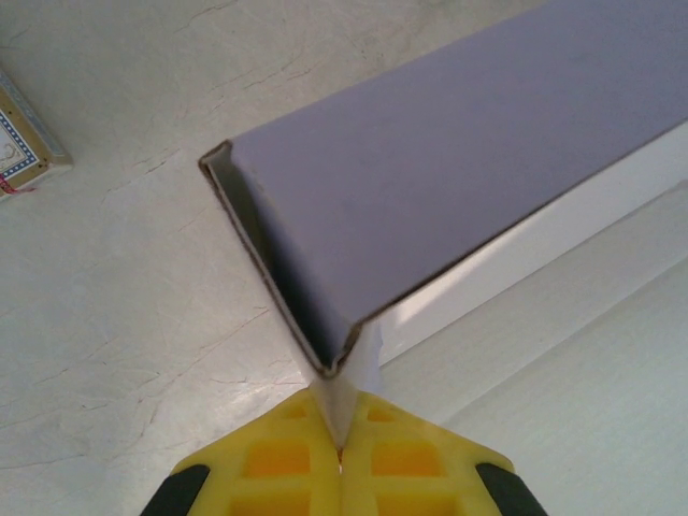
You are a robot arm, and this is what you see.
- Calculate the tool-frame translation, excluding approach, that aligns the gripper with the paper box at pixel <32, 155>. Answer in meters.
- It's 0.11 metres left and 0.04 metres up.
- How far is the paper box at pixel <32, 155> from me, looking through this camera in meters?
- About 0.15 metres.
